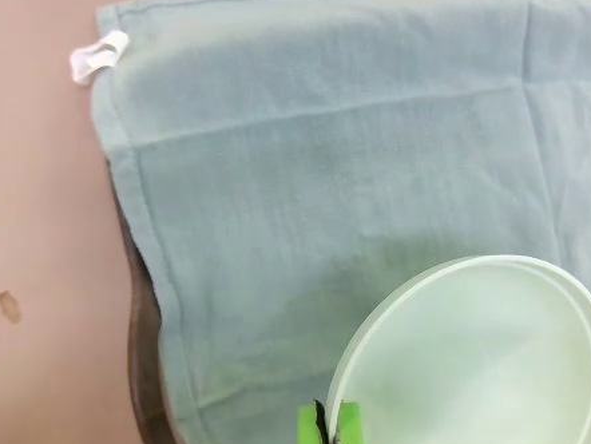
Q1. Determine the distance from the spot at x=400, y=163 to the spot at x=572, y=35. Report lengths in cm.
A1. roughly 13 centimetres

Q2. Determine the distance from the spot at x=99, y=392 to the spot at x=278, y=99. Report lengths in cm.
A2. roughly 15 centimetres

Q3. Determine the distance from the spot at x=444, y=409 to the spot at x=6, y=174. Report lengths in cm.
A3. roughly 20 centimetres

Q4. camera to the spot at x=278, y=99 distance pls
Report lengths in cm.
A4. I'd say 20 centimetres.

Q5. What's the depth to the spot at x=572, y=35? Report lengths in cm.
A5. It's about 22 centimetres away.

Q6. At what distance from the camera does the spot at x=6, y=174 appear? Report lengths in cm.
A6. 18 centimetres or so.

